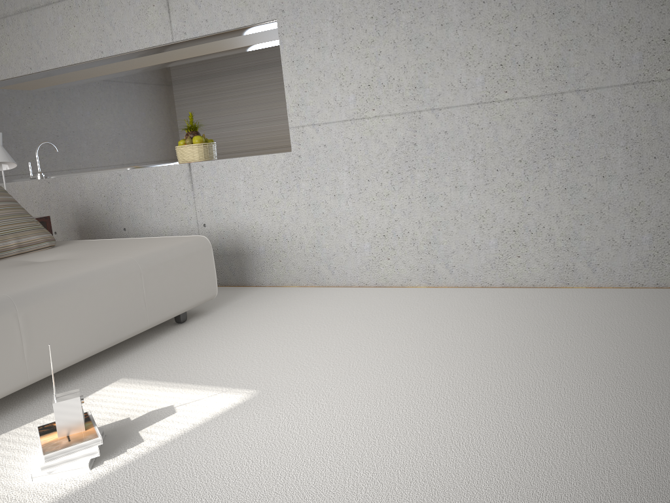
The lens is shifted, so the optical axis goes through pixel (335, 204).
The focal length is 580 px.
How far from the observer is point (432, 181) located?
3840mm

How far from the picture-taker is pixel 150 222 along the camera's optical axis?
4.89m

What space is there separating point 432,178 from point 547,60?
100 cm

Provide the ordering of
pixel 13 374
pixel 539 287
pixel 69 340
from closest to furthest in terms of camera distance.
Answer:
pixel 13 374 → pixel 69 340 → pixel 539 287

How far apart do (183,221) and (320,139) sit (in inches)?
56.1

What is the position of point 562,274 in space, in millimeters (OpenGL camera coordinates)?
(1408, -430, -3582)

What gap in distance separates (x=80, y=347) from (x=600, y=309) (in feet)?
8.87

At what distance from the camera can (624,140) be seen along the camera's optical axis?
3.34 meters

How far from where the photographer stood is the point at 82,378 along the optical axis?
2902mm

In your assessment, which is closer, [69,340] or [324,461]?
[324,461]

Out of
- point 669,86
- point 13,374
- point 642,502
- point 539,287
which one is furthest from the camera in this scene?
point 539,287

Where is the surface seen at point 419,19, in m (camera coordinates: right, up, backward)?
(0.54, 1.20, -3.73)

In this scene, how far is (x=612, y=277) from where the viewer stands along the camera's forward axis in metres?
3.47

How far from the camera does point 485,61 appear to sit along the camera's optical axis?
3599 millimetres

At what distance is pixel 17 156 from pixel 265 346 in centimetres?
541

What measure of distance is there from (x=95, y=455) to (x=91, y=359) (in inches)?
50.3

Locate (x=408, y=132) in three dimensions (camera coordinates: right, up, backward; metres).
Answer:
(0.49, 0.48, -3.86)

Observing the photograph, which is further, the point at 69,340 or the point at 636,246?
the point at 636,246

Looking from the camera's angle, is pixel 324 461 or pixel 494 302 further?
pixel 494 302

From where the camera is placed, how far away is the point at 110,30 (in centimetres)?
479

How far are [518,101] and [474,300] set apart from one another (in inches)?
49.1

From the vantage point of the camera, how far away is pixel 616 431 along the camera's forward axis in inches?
74.0

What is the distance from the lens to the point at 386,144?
12.9ft
